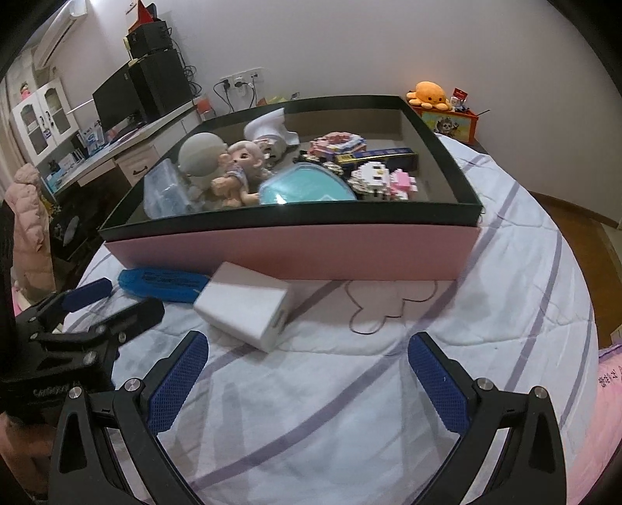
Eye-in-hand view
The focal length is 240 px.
Q1. Point to a white block, then give the depth in cm. Format: JSON
A1. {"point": [244, 307], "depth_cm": 12.6}

Q2. Pick the farther one: the orange plush or the point at x=180, y=268. Format: JSON
A2. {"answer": "orange plush"}

Q3. In this picture, how far from the camera is the flat blue case, in cm? Format: JSON
A3. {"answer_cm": 16.0}

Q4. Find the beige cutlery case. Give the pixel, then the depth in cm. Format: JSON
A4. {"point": null, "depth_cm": null}

